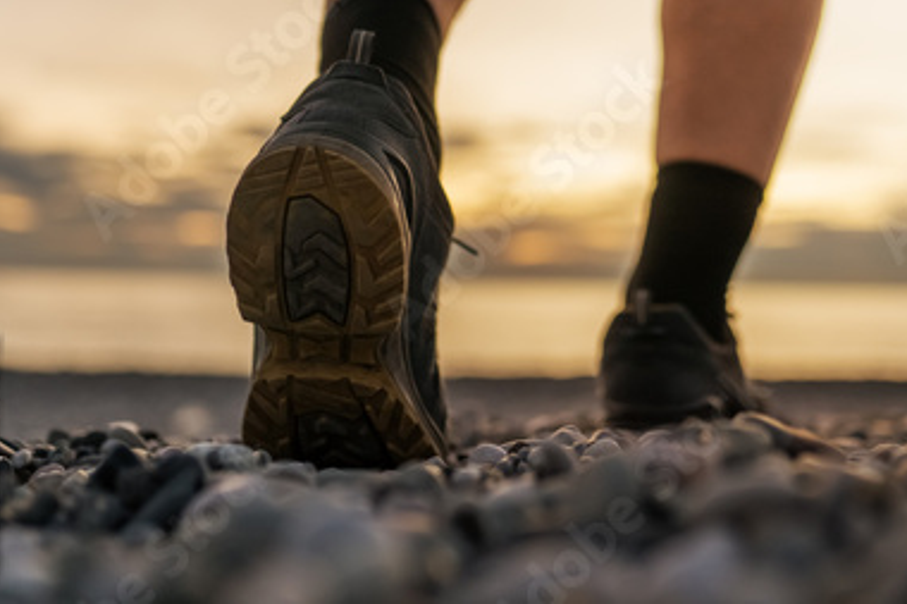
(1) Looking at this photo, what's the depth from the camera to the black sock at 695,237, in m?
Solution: 1.187m.
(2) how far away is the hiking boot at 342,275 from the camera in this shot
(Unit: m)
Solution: 0.957m.
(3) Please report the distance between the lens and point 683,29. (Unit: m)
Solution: 1.197m.
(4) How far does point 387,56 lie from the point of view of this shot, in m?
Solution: 1.075m.
